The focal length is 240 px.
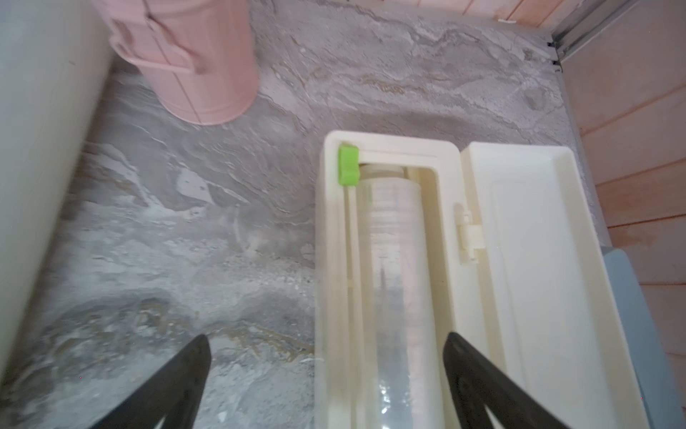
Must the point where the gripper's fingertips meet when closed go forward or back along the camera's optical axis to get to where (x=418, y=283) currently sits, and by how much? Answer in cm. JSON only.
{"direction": "forward", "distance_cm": 5.0}

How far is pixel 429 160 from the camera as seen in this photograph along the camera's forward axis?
0.516 feet

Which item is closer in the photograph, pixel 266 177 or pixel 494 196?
pixel 494 196

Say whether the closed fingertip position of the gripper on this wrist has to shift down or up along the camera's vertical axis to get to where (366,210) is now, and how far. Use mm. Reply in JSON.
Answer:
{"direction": "up", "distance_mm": 52}

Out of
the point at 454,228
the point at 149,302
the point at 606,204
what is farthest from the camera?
the point at 606,204

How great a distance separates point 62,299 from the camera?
16.9cm

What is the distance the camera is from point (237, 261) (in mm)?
197

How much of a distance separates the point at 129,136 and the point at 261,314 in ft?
0.588

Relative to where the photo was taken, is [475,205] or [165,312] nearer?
[475,205]

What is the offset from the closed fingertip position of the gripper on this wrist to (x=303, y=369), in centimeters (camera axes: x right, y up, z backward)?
(-2.1, -6.2, -8.8)

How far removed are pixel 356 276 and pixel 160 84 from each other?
18.9cm

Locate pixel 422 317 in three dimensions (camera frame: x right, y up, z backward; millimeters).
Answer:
(55, -58, -141)

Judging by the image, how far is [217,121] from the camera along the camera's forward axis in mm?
218

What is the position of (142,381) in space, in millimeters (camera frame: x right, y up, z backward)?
(-130, -111, -167)

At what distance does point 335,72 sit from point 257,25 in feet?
0.310

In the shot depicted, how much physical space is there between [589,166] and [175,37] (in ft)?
1.638

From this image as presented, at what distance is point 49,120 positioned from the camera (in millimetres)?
149

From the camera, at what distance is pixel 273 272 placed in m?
0.199

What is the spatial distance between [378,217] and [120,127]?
0.228 metres

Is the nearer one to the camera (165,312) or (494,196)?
(494,196)

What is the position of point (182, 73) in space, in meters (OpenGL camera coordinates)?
(-0.098, 0.086, -0.161)

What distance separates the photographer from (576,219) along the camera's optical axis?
0.156 meters

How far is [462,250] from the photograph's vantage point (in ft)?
0.481

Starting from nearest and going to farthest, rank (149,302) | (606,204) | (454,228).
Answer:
1. (454,228)
2. (149,302)
3. (606,204)

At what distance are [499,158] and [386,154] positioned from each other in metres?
0.078

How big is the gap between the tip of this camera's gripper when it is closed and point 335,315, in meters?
0.037

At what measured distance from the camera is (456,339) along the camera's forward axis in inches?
3.51
